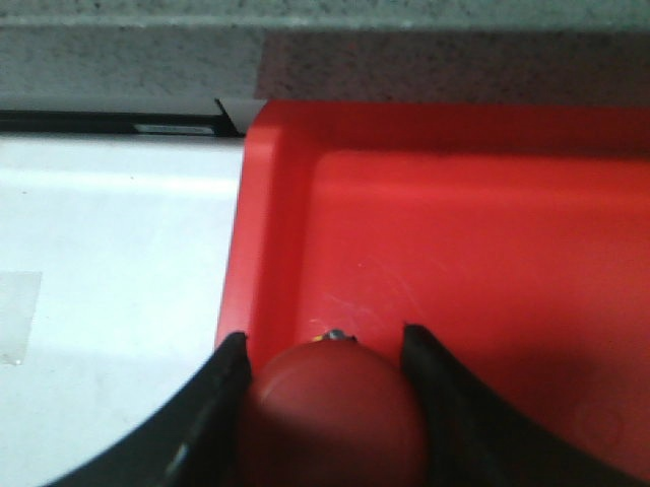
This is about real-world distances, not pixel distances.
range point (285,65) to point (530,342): 13.6 centimetres
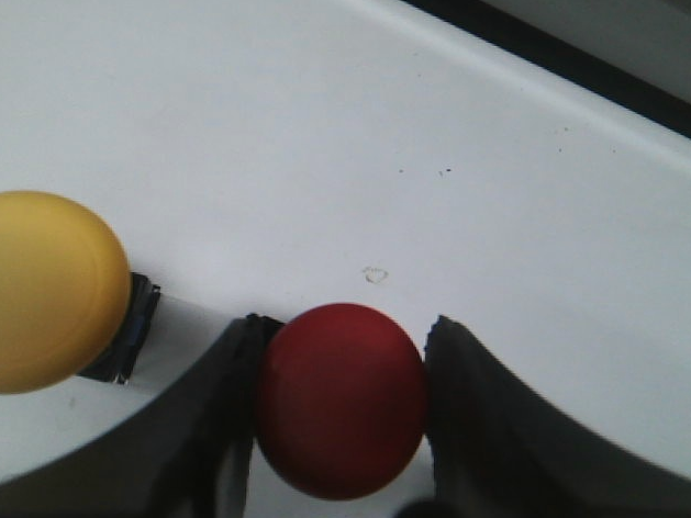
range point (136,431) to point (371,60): 17.9 centimetres
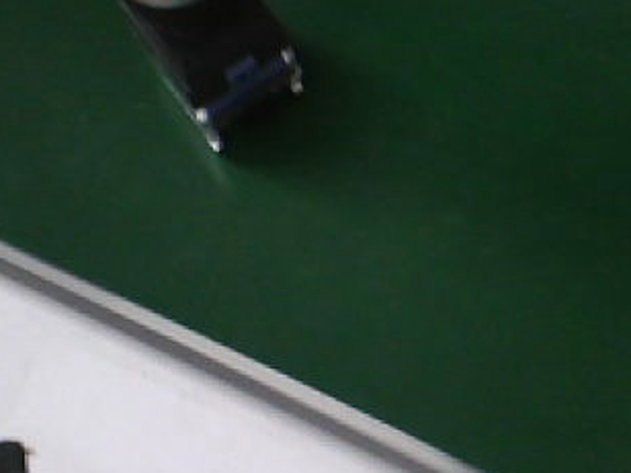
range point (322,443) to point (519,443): 8.9 centimetres
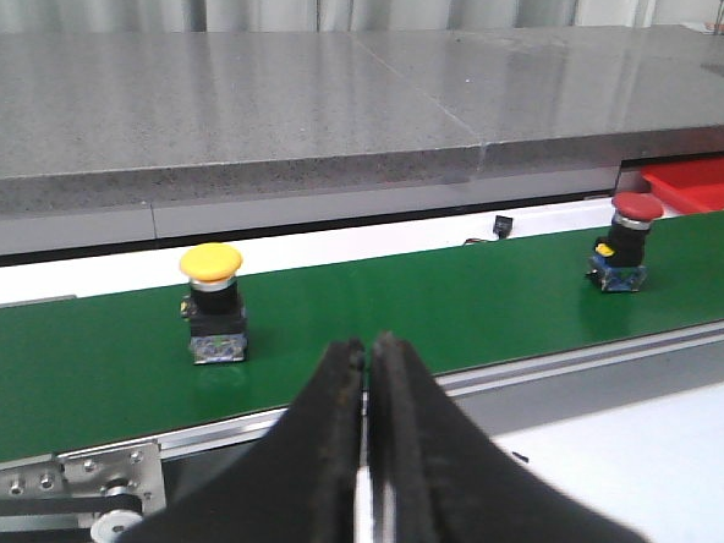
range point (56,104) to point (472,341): 59.4 centimetres
